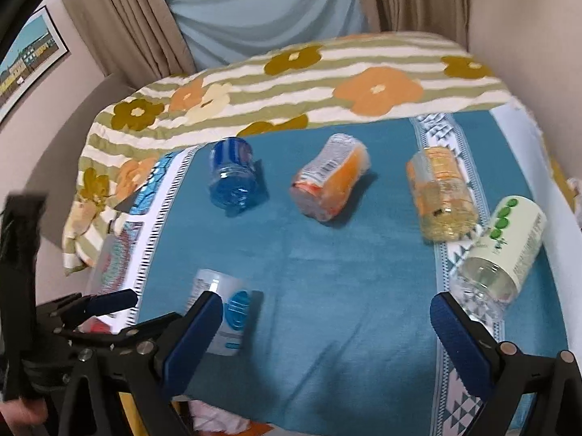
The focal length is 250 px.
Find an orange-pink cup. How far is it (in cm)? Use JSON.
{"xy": [330, 181], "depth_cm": 24.0}
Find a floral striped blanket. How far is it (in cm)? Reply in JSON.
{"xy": [324, 78], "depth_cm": 77.3}
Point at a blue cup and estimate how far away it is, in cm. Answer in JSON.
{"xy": [235, 177], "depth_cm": 27.3}
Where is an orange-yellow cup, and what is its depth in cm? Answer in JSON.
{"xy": [443, 195], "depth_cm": 20.4}
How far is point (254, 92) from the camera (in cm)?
83.0
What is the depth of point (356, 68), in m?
0.767
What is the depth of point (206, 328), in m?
0.088
